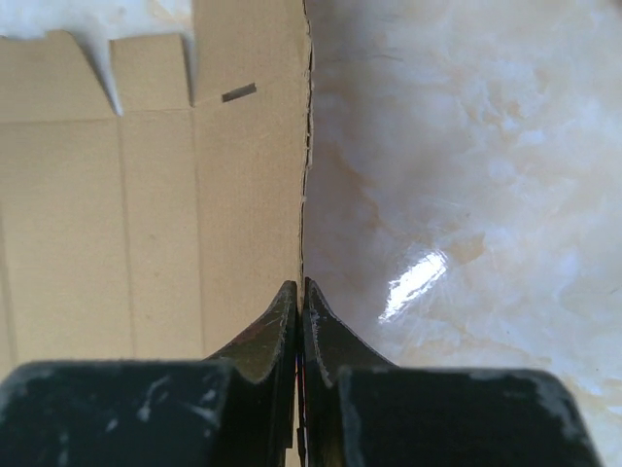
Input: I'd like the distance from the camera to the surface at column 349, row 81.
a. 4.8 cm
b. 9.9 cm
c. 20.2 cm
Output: c. 20.2 cm
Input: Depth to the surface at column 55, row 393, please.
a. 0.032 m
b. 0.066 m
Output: a. 0.032 m
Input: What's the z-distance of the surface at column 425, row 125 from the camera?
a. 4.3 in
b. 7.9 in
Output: b. 7.9 in
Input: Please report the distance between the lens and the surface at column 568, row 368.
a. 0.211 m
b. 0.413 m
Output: a. 0.211 m
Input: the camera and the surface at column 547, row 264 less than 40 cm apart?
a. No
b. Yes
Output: b. Yes
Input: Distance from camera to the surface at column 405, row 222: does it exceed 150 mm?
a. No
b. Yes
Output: b. Yes
